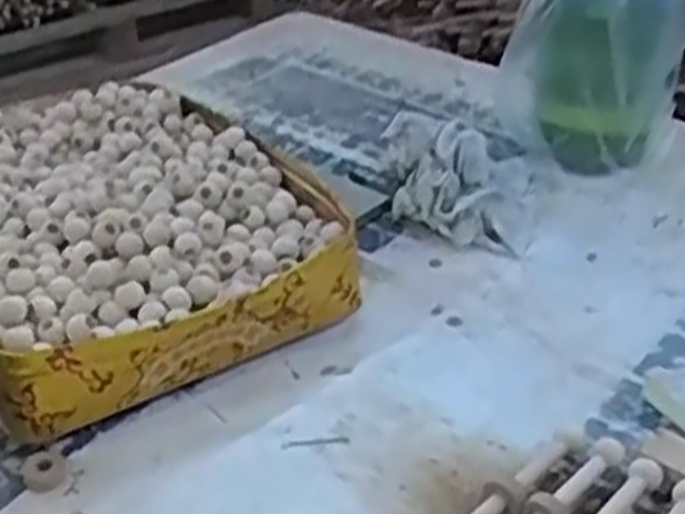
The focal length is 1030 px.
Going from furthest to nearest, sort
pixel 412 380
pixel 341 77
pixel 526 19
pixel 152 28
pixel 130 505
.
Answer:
pixel 152 28
pixel 341 77
pixel 526 19
pixel 412 380
pixel 130 505

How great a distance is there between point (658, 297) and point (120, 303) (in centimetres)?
39.7

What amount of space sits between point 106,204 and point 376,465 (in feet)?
0.90

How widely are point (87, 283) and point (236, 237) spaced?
0.11m

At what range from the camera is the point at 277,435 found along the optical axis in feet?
2.11

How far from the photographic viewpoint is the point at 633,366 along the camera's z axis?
0.70m

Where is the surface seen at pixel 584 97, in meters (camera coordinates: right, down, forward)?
(0.206, -0.136, 0.892)

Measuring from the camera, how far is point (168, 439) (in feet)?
2.09

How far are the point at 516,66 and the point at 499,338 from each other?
32.5 cm

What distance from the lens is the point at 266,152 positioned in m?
0.83

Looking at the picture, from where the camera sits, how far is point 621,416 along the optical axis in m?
0.66

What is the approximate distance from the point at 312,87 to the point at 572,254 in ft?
1.30

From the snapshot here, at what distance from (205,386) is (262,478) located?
9.6 cm

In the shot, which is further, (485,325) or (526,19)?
(526,19)

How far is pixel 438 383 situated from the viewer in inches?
26.87

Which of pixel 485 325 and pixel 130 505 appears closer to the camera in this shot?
pixel 130 505

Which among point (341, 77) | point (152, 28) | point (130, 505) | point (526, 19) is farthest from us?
point (152, 28)

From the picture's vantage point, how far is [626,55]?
0.87m

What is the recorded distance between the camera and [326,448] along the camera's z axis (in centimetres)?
63.6

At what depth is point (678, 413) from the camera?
65.5 centimetres

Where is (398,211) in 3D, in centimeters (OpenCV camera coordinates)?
(4.6, -3.7, 86.1)

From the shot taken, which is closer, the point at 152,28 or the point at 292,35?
the point at 292,35

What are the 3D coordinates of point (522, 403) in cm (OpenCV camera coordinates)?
(11.4, 9.3, 66.2)
